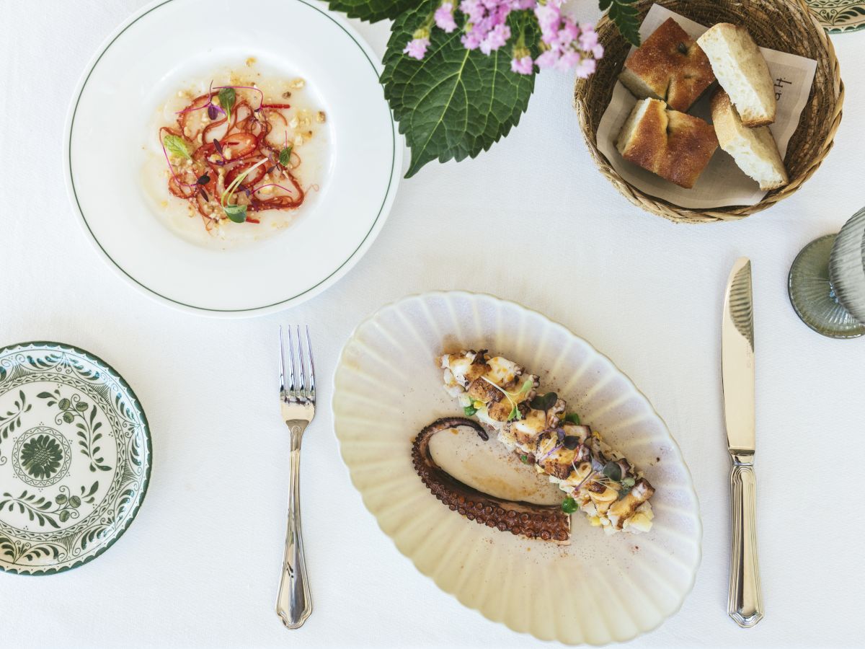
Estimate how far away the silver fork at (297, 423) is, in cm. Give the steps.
Endpoints: (297, 325), (293, 628)
Physical size ≈ 20.2 cm
Size in pixels = √((297 − 293)² + (628 − 325)²) = 303 px
Focal length ≈ 990 px
Distance from the camera = focal length × physical size ÷ size in pixels = 990 × 20.2 ÷ 303 = 66.0 cm
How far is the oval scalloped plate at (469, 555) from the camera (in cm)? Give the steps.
Endpoints: (348, 337), (682, 604)
Physical size ≈ 28.3 cm
Size in pixels = √((682 − 348)² + (604 − 337)²) = 428 px
Distance from the camera = focal length × physical size ÷ size in pixels = 990 × 28.3 ÷ 428 = 65.5 cm
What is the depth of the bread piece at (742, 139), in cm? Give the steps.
Endpoints: (712, 102), (786, 183)
Physical size ≈ 6.9 cm
Size in pixels = √((786 − 712)² + (183 − 102)²) = 110 px
Distance from the camera = focal length × physical size ÷ size in pixels = 990 × 6.9 ÷ 110 = 62.1 cm
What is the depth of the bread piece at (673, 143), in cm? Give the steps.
Endpoints: (625, 121), (708, 162)
Physical size ≈ 5.8 cm
Size in pixels = √((708 − 625)² + (162 − 121)²) = 93 px
Distance from the camera = focal length × physical size ÷ size in pixels = 990 × 5.8 ÷ 93 = 61.7 cm
